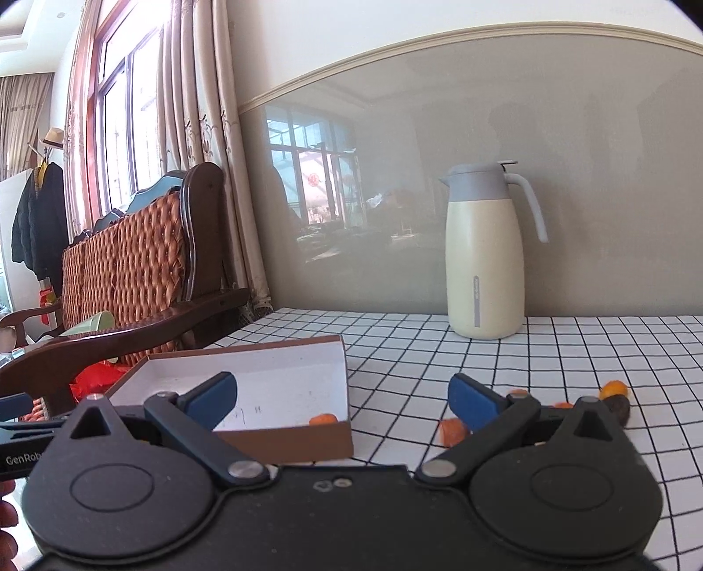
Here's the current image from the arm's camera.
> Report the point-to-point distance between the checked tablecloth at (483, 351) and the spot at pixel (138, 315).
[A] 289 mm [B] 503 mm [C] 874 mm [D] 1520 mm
C
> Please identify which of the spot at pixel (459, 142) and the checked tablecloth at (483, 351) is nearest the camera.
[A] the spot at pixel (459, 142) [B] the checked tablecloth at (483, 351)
B
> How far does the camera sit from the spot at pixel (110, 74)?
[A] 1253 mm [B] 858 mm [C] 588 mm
A
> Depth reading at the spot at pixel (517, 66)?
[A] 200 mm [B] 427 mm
B
